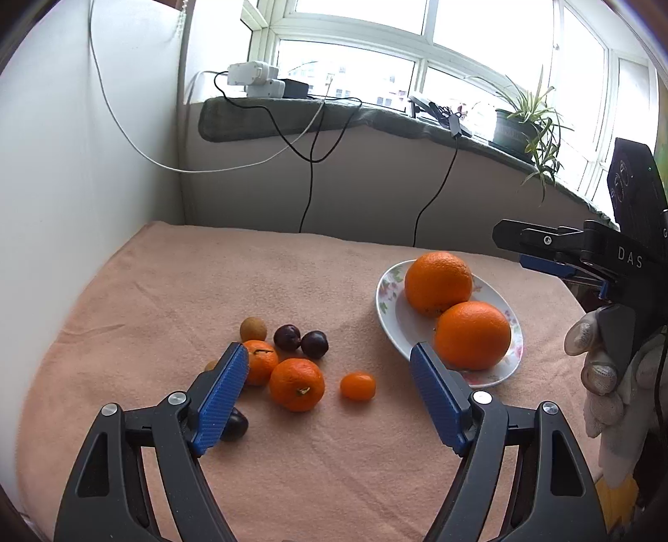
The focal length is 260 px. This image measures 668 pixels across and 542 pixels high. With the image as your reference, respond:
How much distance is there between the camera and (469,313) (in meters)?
0.200

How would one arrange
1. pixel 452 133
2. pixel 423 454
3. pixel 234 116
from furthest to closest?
pixel 452 133
pixel 234 116
pixel 423 454

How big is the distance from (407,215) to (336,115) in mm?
245

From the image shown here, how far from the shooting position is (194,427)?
0.196 feet

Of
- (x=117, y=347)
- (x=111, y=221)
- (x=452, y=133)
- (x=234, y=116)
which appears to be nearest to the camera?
(x=117, y=347)

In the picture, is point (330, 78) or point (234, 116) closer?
point (234, 116)

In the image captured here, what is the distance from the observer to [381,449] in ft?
0.510

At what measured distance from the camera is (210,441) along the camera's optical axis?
62 mm

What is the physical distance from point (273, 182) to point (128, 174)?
267 mm

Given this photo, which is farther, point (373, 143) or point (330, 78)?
point (330, 78)

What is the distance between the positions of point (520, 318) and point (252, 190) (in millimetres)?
511

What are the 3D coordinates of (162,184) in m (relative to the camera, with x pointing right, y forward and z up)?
(-0.312, 0.375, 0.160)

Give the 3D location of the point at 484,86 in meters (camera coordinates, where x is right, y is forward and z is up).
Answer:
(0.792, 0.915, 0.970)

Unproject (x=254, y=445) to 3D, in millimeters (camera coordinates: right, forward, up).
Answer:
(-56, 146, -124)

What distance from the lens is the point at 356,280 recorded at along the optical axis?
1.023 feet

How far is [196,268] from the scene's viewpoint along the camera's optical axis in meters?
0.283

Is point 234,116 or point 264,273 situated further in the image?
point 234,116

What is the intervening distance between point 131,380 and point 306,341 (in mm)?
165

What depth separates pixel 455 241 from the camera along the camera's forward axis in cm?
55.4

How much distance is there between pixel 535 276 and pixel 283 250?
482 mm

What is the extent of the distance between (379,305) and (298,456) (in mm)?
150

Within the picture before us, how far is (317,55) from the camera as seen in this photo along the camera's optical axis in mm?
883

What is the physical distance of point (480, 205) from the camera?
0.503m
